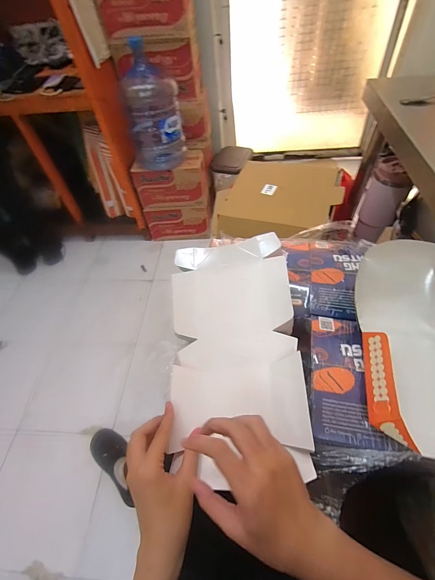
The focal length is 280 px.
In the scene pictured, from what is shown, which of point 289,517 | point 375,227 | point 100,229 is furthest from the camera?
point 100,229

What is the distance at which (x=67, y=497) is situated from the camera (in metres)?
1.04

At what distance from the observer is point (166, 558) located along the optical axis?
282 millimetres

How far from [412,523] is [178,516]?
1.246 feet

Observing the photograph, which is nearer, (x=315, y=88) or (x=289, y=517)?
(x=289, y=517)

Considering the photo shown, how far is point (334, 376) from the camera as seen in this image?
0.34 metres

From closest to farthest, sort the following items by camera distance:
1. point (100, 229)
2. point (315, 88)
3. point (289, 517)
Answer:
point (289, 517) → point (100, 229) → point (315, 88)

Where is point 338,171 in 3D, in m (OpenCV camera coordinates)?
(0.322, -0.316, 0.754)

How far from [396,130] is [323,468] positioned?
57.0 centimetres

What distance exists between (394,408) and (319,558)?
0.495ft

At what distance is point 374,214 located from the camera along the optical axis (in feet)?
2.53

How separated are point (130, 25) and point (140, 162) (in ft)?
1.81

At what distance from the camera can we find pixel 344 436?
31.6cm

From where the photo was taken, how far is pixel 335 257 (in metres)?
0.46

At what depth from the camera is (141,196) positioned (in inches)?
64.73

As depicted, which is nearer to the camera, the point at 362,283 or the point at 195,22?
the point at 362,283

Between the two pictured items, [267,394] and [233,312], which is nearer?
[267,394]

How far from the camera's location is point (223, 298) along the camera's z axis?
429mm

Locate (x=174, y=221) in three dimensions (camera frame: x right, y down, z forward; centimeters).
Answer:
(-26.7, -42.6, 175.8)

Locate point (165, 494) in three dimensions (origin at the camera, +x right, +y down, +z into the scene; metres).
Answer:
(-0.054, 0.211, 0.292)

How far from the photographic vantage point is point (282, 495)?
0.780 ft

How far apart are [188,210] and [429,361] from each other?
5.007ft

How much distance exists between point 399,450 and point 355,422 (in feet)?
0.15
